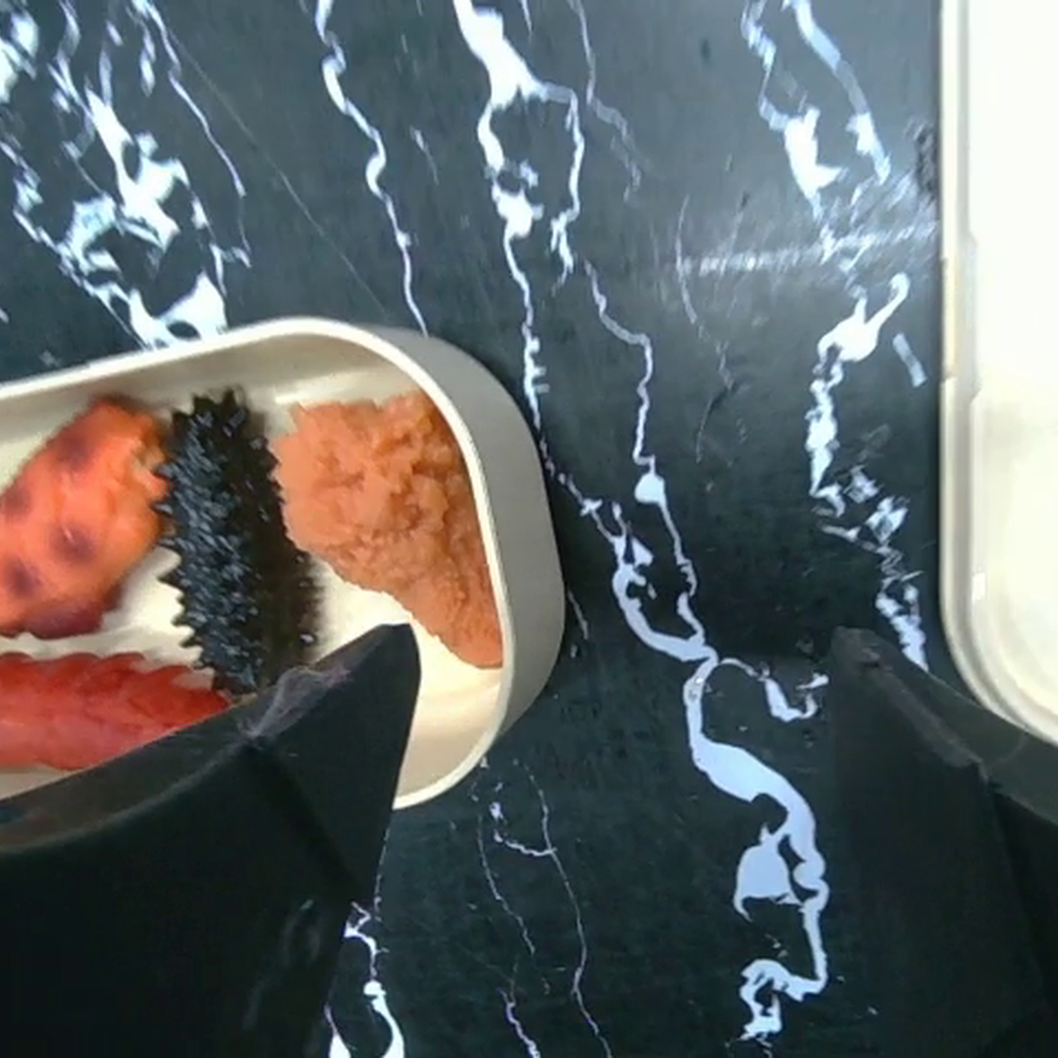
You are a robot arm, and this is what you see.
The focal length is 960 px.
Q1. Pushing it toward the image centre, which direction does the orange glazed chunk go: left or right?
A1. Right

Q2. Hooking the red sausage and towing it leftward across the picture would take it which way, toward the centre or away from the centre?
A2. Away from the centre

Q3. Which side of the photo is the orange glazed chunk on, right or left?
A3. Left

